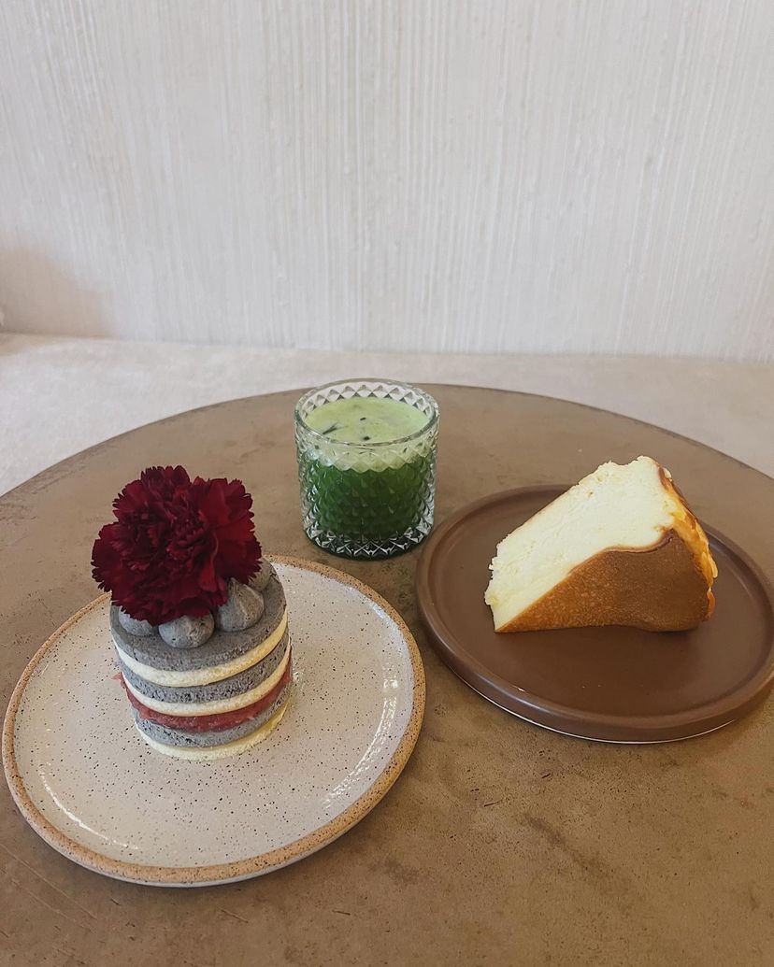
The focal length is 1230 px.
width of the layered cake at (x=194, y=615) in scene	75 millimeters
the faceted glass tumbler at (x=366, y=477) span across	75 millimeters
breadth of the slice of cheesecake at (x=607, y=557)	76 millimeters
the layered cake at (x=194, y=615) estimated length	125 millimeters
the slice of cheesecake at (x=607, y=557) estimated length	112 millimeters
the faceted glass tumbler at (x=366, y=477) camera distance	668 millimeters
